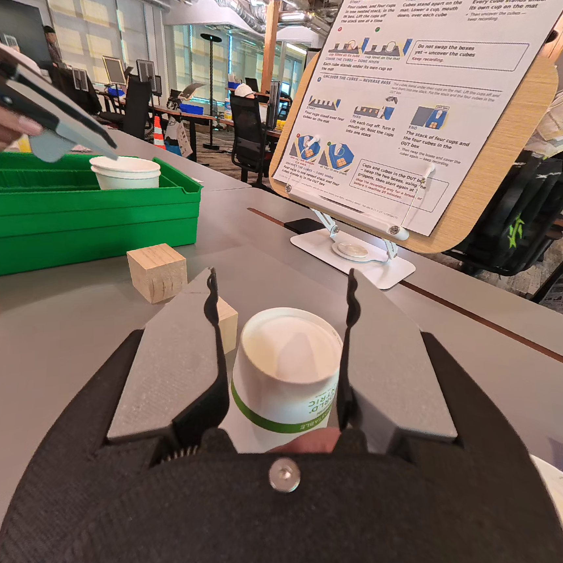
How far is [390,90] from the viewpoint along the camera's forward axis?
1.240 feet

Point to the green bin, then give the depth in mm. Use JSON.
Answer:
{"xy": [81, 224], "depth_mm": 349}

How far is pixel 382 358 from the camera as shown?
0.257 feet

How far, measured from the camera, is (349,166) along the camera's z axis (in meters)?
0.408

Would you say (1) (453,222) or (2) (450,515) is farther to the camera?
(1) (453,222)

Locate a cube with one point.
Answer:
(226,322)

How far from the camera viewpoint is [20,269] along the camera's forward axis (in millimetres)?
336

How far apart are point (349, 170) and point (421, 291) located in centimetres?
23.7

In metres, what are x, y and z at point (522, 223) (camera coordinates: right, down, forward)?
(1.321, -0.315, 1.442)

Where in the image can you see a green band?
(272, 425)

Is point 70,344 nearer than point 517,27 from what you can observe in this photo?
Yes

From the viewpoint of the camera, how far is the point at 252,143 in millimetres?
2887

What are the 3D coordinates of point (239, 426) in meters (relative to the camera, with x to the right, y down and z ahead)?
(-0.031, 0.108, 0.191)

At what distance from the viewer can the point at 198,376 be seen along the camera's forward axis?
72 millimetres

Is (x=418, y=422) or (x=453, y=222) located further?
(x=453, y=222)

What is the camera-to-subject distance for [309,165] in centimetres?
44.8

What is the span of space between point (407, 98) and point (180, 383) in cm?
44.8

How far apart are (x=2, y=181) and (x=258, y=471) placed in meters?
0.602

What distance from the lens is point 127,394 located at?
67 millimetres

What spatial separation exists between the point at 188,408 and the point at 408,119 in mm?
435
